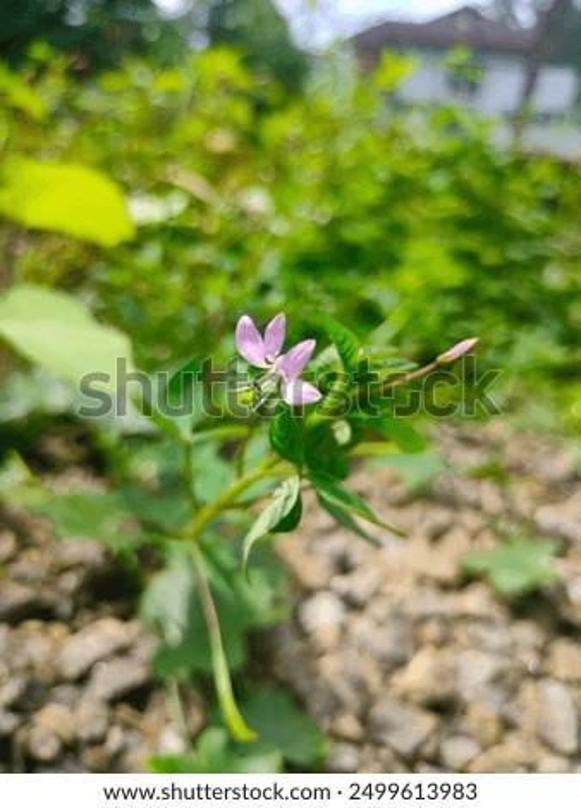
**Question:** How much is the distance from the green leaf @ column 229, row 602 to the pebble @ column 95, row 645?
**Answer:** 5.0cm

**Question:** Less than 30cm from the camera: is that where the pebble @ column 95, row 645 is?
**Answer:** no

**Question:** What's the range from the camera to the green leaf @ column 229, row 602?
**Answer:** 42.5cm

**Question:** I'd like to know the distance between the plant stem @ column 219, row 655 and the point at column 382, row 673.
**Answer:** 9.1cm

